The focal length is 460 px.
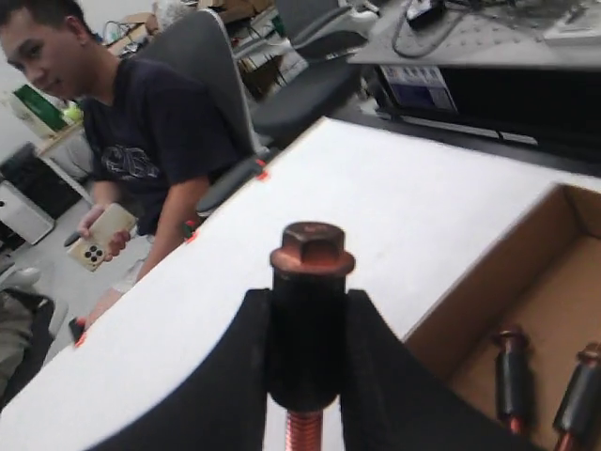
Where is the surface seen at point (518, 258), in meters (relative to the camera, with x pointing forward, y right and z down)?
(0.290, 0.135, 0.033)

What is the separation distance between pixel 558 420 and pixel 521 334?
5.4 cm

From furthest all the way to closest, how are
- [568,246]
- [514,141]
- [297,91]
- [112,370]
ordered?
1. [297,91]
2. [112,370]
3. [514,141]
4. [568,246]

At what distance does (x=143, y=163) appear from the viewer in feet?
3.246

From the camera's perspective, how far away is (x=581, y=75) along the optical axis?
0.377m

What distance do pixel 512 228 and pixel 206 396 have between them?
0.839 feet

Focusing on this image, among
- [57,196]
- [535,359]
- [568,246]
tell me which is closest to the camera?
[535,359]

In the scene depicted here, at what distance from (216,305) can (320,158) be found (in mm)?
249

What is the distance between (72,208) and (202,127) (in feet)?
9.726

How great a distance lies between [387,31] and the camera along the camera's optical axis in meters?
0.704

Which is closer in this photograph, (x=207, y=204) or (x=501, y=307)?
(x=501, y=307)

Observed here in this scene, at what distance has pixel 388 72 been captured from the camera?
2.074 ft

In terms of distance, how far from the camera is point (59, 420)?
19.78 inches

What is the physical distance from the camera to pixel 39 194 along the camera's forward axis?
3411 millimetres

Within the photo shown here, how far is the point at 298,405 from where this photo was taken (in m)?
0.113

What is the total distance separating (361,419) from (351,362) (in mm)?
13

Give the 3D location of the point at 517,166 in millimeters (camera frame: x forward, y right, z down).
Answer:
(411, 191, -34)

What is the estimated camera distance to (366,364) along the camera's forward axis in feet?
0.287

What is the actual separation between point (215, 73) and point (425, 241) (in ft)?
2.121

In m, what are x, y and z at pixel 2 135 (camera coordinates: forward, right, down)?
(3.242, -2.099, -0.488)

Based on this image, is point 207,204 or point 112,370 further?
point 207,204

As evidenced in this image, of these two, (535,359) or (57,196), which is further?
(57,196)

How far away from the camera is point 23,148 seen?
10.795ft
